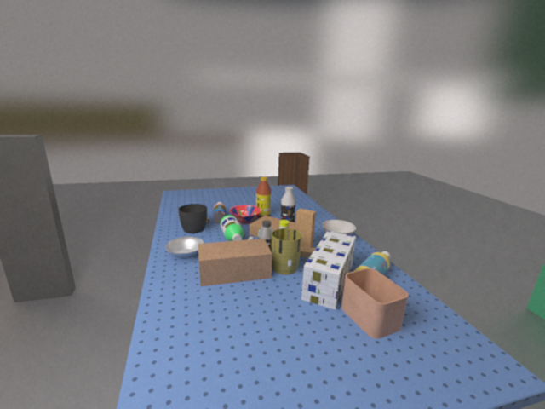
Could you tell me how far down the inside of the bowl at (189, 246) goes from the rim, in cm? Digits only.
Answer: 3.3
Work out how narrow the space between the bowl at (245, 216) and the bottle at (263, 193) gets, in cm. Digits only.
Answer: 1.2
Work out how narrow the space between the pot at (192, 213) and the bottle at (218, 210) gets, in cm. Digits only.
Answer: 3.5
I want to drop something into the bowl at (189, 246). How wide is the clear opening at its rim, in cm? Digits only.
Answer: 11.8
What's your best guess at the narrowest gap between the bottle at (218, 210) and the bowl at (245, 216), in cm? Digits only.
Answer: 2.4
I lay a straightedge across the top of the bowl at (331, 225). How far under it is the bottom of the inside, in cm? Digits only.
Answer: 4.9
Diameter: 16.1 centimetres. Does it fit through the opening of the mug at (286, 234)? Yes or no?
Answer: No
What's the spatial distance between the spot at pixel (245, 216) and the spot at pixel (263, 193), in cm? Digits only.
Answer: 14.4
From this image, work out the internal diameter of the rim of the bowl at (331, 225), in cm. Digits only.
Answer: 12.2
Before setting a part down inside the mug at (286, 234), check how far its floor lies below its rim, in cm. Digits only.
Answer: 11.0
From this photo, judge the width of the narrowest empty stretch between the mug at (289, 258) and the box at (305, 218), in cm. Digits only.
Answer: 5.7
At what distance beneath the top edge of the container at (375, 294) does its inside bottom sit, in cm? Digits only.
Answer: 9.0
